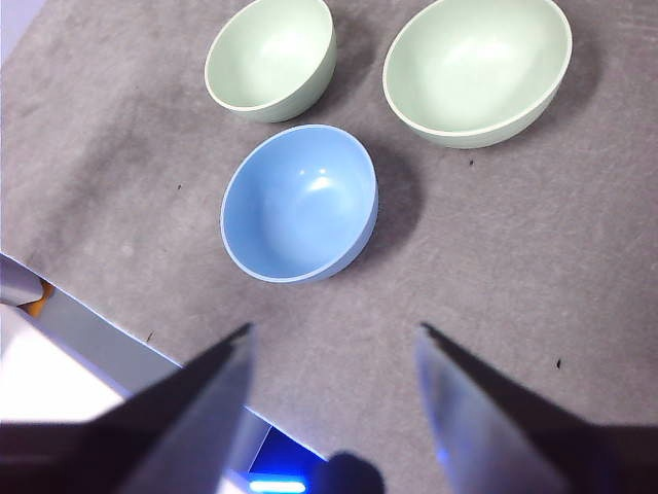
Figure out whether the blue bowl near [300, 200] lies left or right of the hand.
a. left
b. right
a

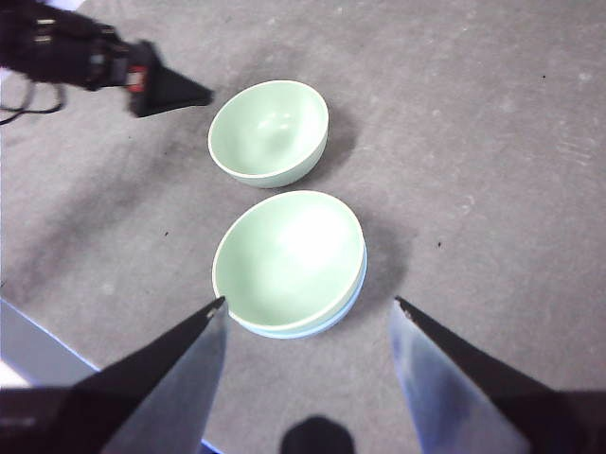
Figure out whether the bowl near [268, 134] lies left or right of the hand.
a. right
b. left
b

